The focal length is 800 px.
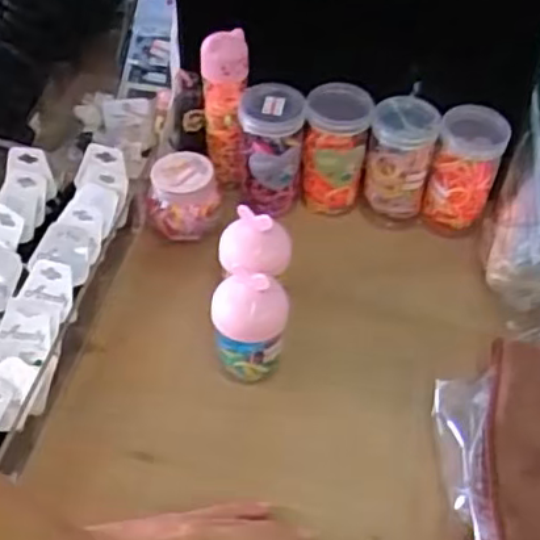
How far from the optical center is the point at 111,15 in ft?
2.776

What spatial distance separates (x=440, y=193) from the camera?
26.51 inches

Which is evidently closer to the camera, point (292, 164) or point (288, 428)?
point (288, 428)

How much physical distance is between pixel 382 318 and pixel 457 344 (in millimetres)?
62

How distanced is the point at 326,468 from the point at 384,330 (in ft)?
0.428

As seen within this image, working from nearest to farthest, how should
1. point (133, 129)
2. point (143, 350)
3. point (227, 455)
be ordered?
point (227, 455), point (143, 350), point (133, 129)

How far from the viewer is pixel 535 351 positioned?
0.568 metres

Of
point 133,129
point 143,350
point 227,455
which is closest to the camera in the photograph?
point 227,455

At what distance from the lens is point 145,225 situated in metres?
0.695

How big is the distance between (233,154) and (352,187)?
112 mm

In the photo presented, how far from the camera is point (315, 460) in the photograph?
553 millimetres

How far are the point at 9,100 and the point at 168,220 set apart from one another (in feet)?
0.583

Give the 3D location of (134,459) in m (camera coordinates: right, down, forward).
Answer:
(-0.094, 0.131, 0.562)

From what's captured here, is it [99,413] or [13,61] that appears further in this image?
[13,61]

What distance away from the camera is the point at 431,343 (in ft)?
2.048

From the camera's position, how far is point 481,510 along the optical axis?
19.29 inches

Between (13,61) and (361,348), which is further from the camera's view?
(13,61)

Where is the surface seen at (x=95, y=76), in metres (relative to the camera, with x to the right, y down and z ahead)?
(-0.170, -0.188, 0.773)

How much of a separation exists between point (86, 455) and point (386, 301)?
0.262 m

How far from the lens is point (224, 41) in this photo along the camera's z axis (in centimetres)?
63.6

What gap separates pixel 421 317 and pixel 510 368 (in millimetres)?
104

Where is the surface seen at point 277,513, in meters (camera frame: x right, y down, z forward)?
(0.005, 0.160, 0.532)

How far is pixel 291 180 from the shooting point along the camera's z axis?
2.254 ft
